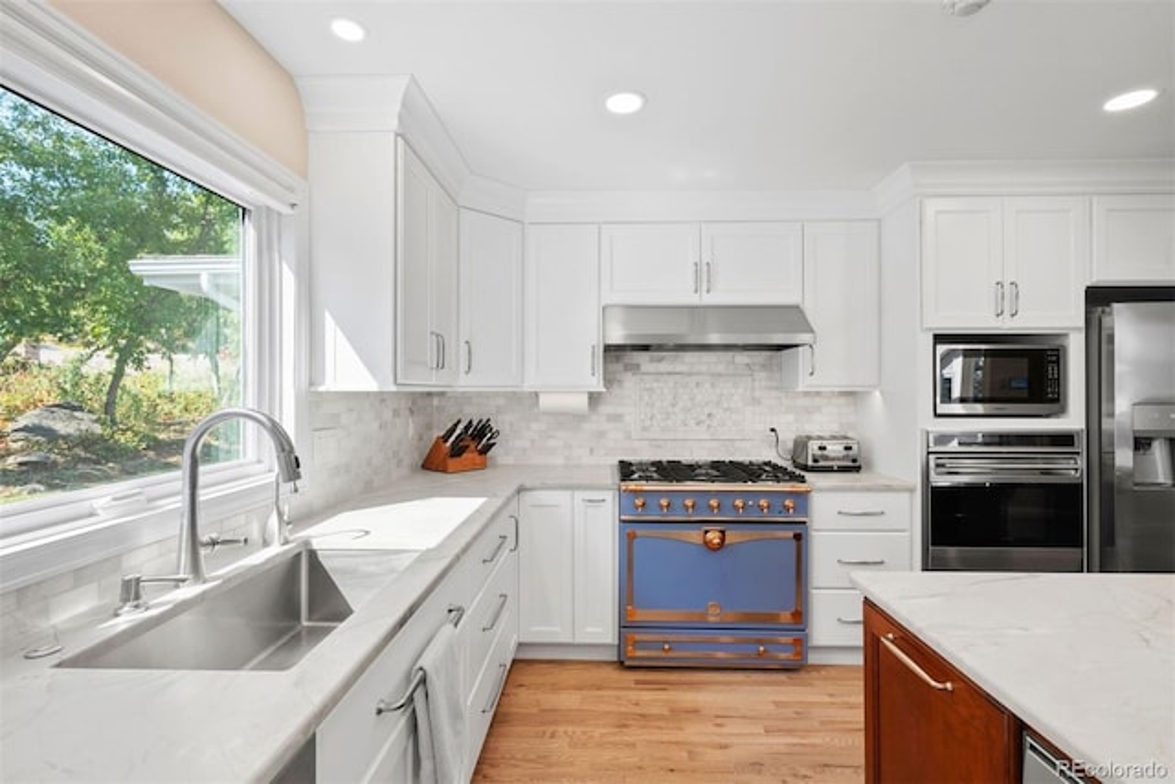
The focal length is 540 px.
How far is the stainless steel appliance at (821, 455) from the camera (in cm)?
304.5
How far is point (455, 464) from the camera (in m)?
3.029
